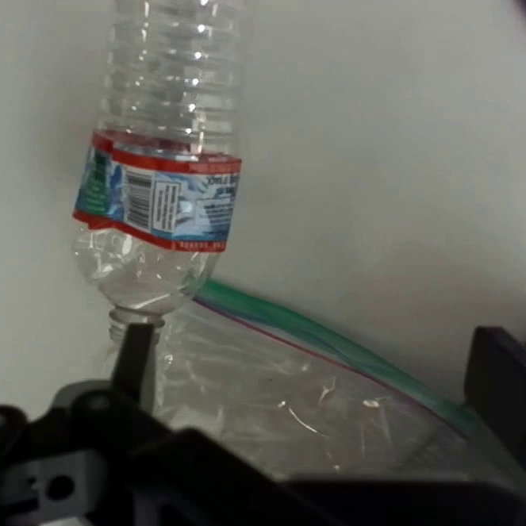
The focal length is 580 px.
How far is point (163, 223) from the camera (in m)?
0.260
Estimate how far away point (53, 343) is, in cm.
32.4
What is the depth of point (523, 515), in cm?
7.7
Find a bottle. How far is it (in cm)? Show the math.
Position in the image: (159, 187)
Opposite edges: (89, 151), (237, 180)
Size in pixels = sqrt((237 - 89)**2 + (180 - 151)**2) = 151 px
True size ~ 6.8 cm
Distance from the camera = focal length * true size / size in pixels = 580 * 6.8 / 151 = 26.1 cm
